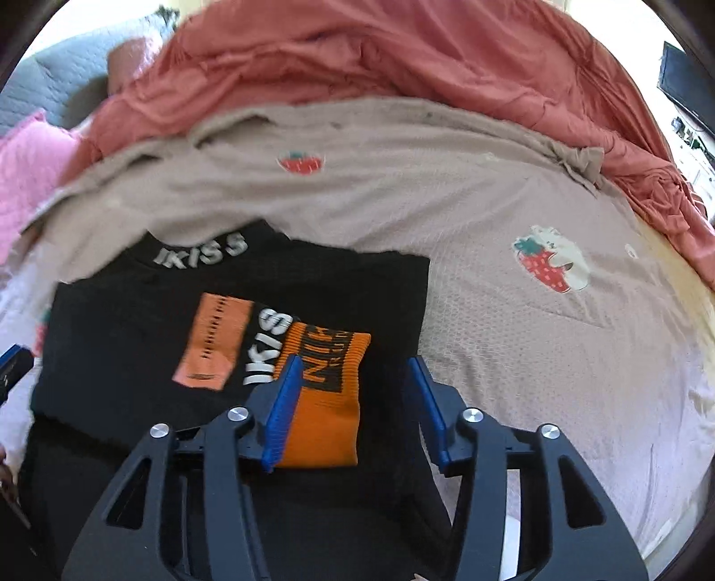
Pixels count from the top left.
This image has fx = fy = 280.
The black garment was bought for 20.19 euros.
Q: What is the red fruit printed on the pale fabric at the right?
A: A strawberry
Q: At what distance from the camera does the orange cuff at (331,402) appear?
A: 14.0 cm
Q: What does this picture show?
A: A black garment with orange and white lettered parts lies partly folded on a bed with a pale fruit-print sheet, with a two-fingered gripper in front of it.
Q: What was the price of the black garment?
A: 20.19 euros
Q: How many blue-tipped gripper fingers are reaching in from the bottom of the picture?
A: Two
